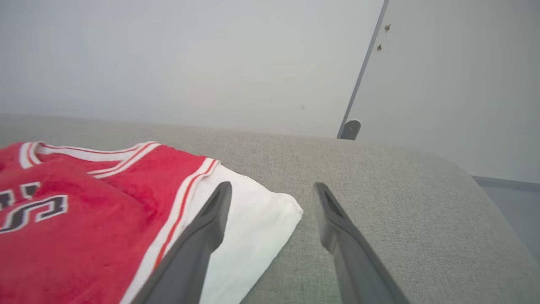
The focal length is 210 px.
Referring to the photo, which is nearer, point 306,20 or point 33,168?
point 33,168

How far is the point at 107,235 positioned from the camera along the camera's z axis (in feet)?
0.517

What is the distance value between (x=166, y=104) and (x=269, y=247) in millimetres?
425

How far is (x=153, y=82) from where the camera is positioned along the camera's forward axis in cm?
45.0

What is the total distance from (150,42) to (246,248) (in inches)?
16.49

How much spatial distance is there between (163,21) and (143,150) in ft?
0.868

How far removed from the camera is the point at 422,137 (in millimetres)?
562

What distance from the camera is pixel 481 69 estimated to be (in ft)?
1.435

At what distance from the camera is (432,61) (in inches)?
17.01

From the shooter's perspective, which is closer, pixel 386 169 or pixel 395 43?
pixel 386 169

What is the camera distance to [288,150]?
0.309 m

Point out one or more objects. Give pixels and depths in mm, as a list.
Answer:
- grey vertical strip (362, 71): 438 mm

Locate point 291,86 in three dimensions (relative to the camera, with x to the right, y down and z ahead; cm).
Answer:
(4.9, -13.7, 44.5)

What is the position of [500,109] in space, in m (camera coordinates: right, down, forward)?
(0.579, -0.104, 0.495)

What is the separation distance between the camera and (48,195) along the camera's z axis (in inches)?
6.57

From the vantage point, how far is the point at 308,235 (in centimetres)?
20.3

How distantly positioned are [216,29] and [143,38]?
0.474 ft

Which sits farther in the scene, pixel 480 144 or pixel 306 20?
pixel 480 144
